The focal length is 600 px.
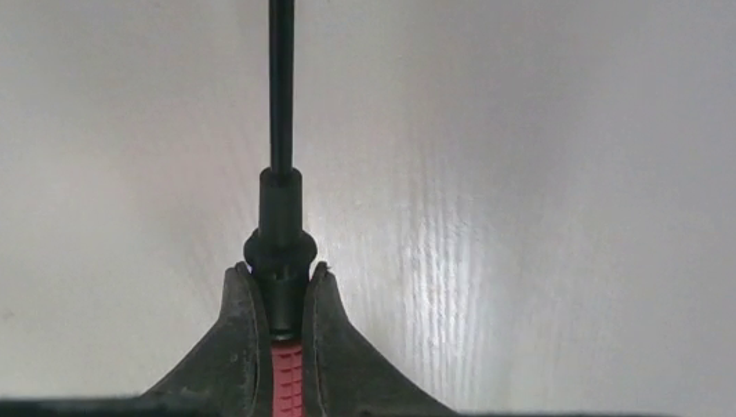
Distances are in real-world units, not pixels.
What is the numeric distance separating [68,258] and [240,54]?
12.1 centimetres

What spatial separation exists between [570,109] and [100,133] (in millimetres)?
168

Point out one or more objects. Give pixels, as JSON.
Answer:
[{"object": "red handle", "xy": [287, 402]}, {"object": "thin black shaft", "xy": [282, 31]}]

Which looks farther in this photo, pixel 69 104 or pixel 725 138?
pixel 725 138

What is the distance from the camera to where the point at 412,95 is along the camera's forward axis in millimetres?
210

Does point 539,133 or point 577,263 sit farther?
point 577,263

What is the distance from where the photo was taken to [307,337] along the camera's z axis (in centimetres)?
9.6

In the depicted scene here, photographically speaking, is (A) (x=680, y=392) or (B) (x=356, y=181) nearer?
(B) (x=356, y=181)

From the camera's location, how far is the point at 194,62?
190 millimetres

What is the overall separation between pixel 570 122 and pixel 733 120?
6.2 cm

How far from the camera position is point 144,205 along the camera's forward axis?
0.225 meters

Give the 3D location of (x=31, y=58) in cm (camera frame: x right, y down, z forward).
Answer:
(-10.9, -4.9, 18.0)

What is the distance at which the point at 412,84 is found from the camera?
207mm

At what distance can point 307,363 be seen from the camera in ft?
0.283

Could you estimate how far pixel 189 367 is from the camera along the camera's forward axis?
82 millimetres

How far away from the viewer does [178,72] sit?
191 mm

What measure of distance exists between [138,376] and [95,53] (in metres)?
0.182

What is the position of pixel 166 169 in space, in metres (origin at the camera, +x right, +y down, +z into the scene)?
(-0.076, -0.015, 0.215)
